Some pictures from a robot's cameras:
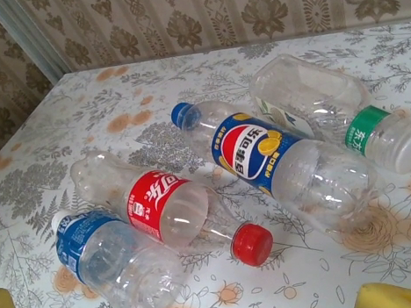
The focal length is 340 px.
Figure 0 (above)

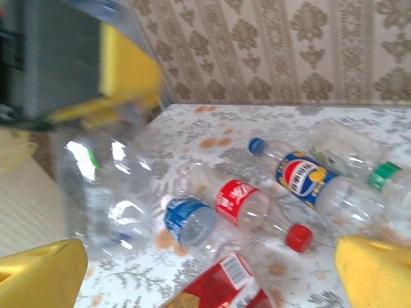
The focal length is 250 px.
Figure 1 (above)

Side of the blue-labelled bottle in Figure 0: left.
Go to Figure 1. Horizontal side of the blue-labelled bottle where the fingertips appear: left
